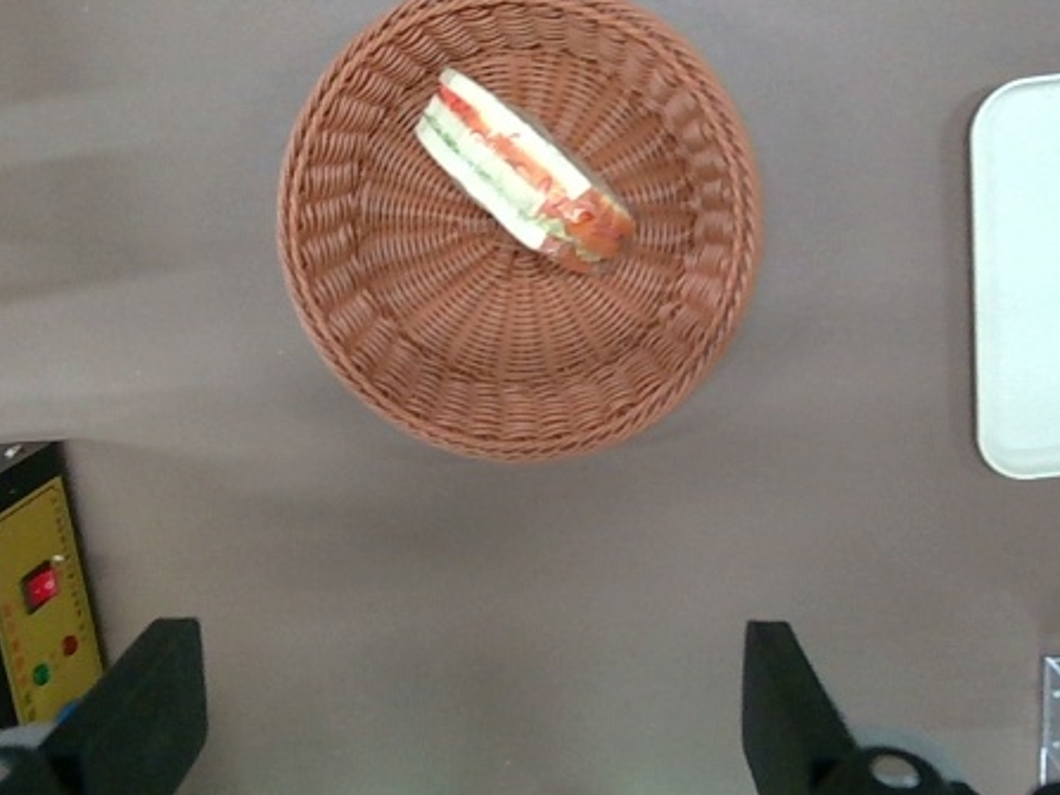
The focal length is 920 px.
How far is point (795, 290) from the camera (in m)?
0.614
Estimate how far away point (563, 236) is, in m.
0.491
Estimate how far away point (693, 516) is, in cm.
65.2
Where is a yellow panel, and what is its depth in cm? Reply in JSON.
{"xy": [34, 589], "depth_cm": 61.0}
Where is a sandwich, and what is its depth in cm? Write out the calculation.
Position in the image: (525, 169)
Edges: (431, 101), (609, 257)
Span in pixels = √((609 - 431)² + (257 - 101)²) = 237 px
Real span ≈ 13.9 cm
Depth = focal length · real span / span in pixels = 920 · 13.9 / 237 = 54.0 cm
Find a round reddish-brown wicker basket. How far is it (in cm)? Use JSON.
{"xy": [380, 304], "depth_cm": 61.4}
